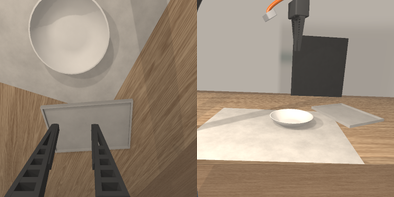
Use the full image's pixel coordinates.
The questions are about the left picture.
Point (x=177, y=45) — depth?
15.7in
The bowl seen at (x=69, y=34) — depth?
14.4in
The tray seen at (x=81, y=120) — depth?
20.3in
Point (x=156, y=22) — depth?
14.4in
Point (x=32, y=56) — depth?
15.5in
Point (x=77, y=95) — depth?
18.4in
